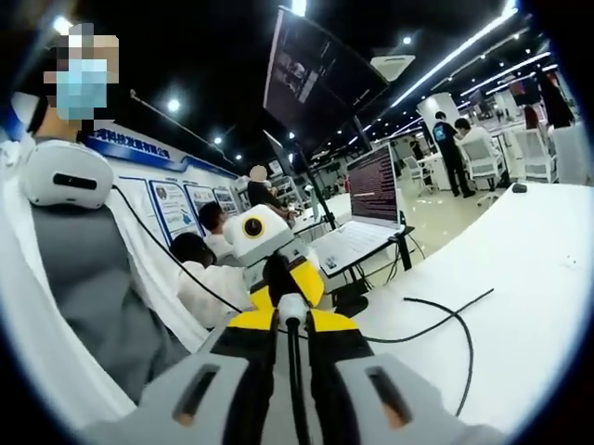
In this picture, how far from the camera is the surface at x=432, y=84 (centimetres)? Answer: Approximately 345 centimetres
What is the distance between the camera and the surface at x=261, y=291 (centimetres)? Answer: Approximately 16 centimetres
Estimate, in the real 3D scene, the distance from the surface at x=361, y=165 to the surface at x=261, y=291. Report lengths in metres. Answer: Approximately 0.63 metres
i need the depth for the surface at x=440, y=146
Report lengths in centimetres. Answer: Approximately 259 centimetres
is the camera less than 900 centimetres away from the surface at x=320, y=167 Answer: Yes
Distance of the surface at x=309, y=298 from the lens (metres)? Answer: Approximately 0.14 metres
